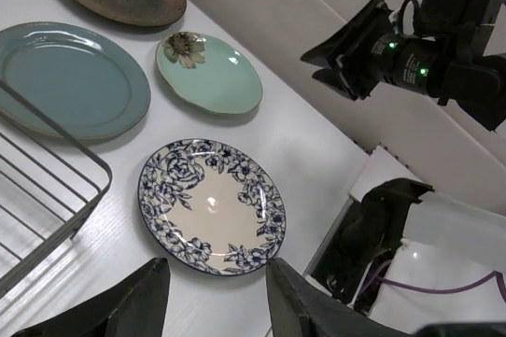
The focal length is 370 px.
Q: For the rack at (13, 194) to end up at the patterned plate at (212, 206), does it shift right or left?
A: Right
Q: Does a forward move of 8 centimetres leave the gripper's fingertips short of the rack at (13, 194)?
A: Yes
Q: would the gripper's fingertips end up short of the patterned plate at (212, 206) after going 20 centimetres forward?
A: Yes
